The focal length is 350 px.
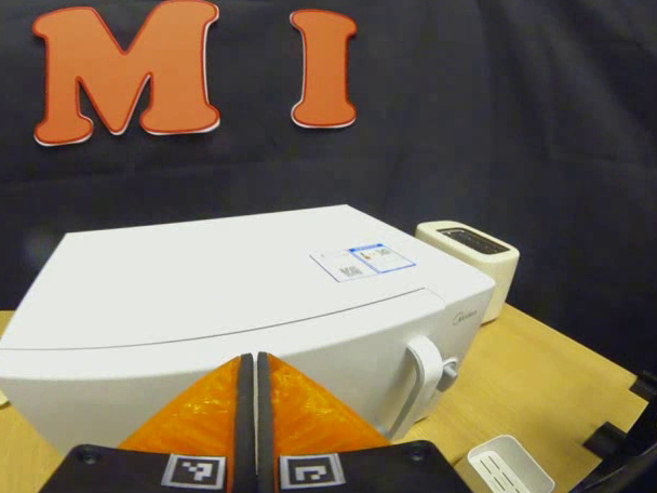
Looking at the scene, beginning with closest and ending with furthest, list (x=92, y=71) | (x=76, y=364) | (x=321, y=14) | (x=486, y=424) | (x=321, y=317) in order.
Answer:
(x=76, y=364) → (x=321, y=317) → (x=486, y=424) → (x=92, y=71) → (x=321, y=14)

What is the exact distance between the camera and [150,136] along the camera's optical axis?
1.803 feet

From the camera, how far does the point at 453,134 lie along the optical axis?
0.900 meters

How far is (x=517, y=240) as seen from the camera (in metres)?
0.964

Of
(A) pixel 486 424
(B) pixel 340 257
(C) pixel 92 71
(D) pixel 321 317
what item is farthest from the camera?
(C) pixel 92 71

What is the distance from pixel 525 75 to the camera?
799 mm

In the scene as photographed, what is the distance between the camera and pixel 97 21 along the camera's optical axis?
15.66 inches

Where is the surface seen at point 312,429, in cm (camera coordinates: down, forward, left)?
(6.8, 10.0, 0.1)

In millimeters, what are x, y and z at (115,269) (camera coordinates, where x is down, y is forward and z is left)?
(29, 274, 193)

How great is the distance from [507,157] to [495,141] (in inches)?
3.17

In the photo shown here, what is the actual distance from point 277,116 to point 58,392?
2.159 feet

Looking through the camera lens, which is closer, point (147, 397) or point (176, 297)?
point (147, 397)

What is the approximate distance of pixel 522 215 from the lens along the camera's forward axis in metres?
0.936

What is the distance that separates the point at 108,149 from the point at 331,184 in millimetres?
484

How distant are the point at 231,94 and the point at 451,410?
0.706m

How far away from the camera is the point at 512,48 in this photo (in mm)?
793

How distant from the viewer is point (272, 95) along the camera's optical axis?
0.633 meters

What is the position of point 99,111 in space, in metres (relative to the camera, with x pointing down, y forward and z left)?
(-0.276, 0.480, 0.404)

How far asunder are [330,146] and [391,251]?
47.0cm

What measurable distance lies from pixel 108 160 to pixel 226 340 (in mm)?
535

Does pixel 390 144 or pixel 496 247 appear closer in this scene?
pixel 496 247

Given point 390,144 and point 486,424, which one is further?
point 390,144

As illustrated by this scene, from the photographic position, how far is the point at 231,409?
106 millimetres
